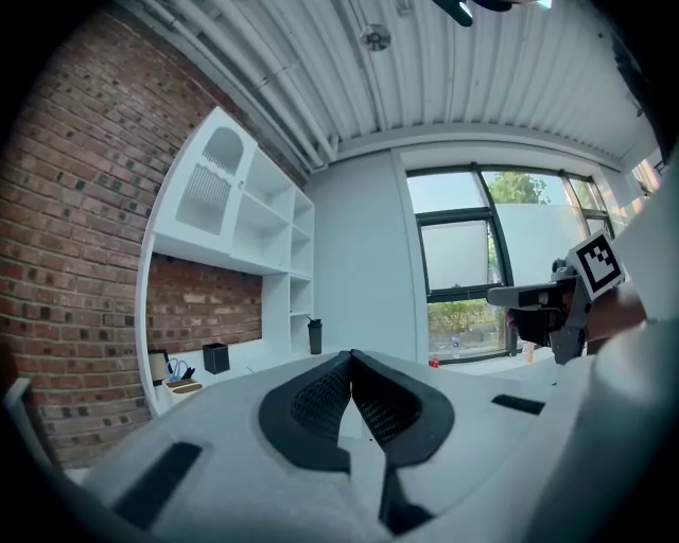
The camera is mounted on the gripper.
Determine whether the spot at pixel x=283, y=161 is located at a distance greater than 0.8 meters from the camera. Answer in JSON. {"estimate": true}
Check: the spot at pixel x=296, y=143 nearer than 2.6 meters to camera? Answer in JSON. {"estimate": true}
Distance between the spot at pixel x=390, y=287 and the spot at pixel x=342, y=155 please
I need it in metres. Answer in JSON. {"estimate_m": 1.59}
